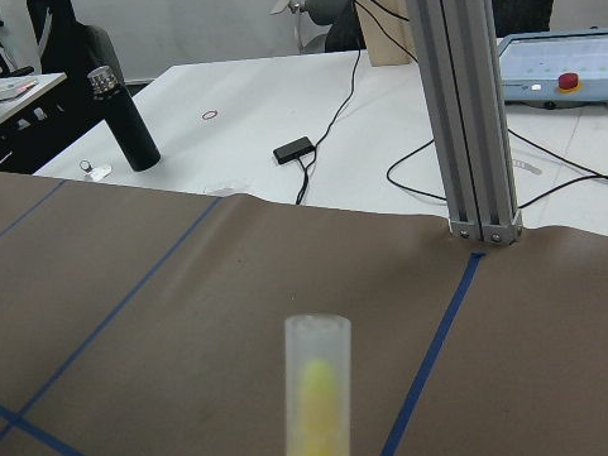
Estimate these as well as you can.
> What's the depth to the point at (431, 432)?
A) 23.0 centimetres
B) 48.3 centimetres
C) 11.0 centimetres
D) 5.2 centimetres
B)
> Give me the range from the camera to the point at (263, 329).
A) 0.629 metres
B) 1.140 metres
A)
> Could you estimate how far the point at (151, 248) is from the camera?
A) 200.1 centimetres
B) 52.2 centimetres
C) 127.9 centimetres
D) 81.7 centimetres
D)
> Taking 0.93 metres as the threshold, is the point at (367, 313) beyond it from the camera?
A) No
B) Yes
A)
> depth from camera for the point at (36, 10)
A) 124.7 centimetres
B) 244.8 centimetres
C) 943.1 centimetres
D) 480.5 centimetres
B)
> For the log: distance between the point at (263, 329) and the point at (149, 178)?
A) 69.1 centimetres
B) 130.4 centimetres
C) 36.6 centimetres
A)
